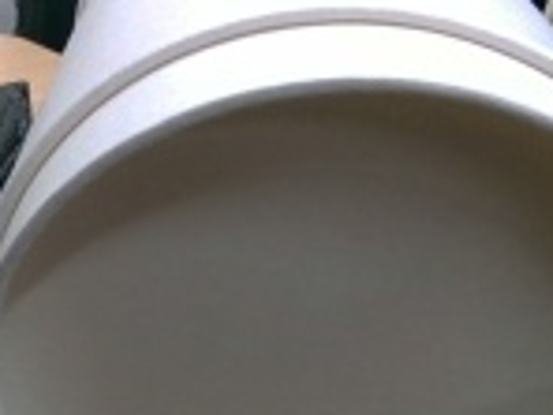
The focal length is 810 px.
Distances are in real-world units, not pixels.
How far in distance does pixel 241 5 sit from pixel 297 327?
0.03 meters

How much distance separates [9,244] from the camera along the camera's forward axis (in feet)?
0.22

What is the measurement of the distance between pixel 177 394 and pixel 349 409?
15 mm

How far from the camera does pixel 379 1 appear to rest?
0.217ft

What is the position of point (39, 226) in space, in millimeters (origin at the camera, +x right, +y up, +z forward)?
(-19, -1, 64)

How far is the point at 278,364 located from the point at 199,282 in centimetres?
1.0

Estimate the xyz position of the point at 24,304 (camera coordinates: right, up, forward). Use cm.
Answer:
(-2.2, -0.8, 7.1)

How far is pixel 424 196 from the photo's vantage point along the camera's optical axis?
0.07 meters

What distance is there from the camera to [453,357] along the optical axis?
0.07 metres

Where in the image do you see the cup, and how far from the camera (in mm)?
[338, 241], 68 mm

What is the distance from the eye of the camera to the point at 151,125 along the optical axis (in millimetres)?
60

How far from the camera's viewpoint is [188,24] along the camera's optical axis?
0.07m

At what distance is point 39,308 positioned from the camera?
0.231ft

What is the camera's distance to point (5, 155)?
0.09m
